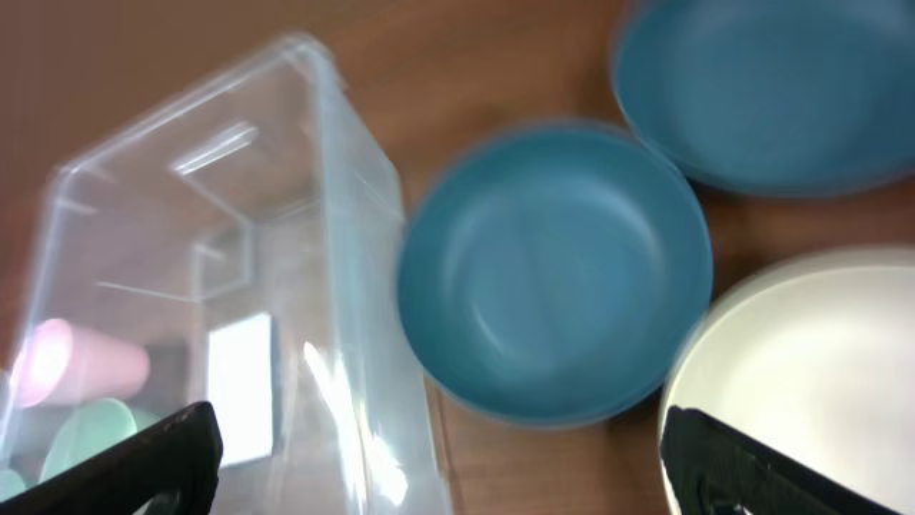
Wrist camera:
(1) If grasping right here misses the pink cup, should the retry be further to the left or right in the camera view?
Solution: left
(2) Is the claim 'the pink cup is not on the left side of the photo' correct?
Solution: no
